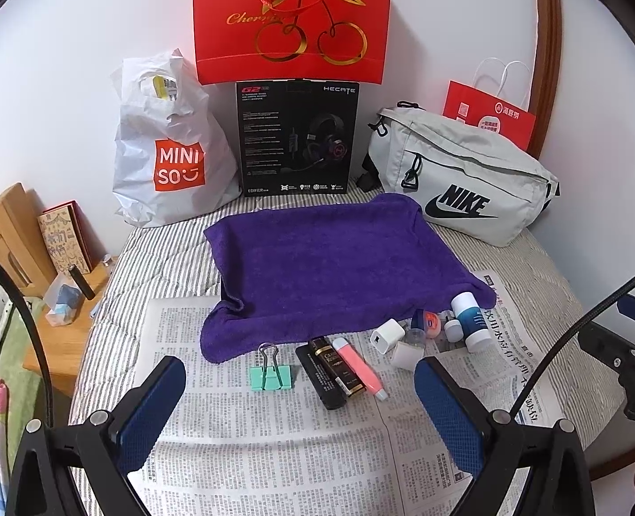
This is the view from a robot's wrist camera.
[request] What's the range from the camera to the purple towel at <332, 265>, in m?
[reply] That's 0.393m.
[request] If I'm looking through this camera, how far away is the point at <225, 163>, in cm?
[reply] The camera is 44.7cm from the point at <225, 163>.
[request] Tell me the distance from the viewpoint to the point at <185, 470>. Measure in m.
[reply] I'd say 0.174m.
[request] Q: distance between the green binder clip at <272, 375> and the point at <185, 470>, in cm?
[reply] Close to 13.6cm.
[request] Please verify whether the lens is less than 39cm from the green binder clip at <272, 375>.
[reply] yep
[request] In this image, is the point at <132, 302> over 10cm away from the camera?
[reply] yep
